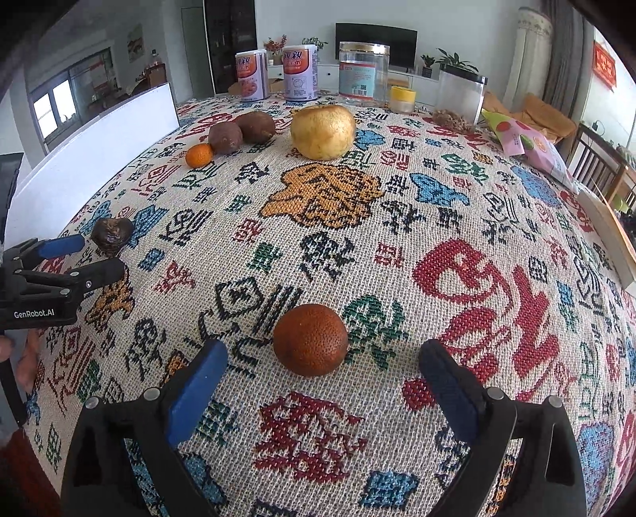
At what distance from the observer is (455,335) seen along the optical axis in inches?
4.54

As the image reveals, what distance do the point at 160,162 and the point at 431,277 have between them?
0.339m

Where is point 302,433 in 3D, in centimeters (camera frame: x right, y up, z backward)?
(-0.8, -6.8, -8.9)

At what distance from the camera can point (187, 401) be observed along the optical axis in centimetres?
6.6

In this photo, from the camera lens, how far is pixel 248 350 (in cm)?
11.2

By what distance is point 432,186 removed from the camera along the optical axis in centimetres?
19.7

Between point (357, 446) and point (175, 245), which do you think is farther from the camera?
point (175, 245)

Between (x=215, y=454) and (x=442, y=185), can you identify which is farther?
(x=442, y=185)

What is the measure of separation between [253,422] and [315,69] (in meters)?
0.501

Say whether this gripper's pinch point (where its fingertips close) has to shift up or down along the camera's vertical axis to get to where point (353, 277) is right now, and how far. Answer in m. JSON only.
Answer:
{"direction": "up", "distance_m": 0.034}

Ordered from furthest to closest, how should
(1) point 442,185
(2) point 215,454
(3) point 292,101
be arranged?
(3) point 292,101 → (1) point 442,185 → (2) point 215,454

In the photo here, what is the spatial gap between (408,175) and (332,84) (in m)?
2.751

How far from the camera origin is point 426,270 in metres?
0.142

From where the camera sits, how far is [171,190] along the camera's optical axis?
0.203 m

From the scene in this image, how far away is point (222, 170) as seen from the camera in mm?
219

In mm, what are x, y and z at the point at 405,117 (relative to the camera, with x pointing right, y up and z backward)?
(138, 257, -328)

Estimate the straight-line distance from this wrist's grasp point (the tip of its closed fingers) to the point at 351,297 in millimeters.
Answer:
28

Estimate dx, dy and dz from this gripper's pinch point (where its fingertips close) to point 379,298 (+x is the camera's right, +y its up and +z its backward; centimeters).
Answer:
(3.0, 2.3, 0.0)

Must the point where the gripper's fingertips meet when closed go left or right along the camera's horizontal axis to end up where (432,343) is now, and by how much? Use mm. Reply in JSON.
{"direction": "right", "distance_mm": 47}

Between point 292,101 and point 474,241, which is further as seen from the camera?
point 292,101

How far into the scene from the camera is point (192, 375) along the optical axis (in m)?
0.074

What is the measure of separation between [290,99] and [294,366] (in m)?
0.460

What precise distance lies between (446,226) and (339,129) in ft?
0.404

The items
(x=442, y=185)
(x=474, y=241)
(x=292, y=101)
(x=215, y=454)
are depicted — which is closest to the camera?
(x=215, y=454)

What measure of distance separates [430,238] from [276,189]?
126 mm

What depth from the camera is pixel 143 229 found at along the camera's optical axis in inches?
6.71

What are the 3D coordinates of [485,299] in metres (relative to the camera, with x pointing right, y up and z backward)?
(0.101, -0.016, -0.127)
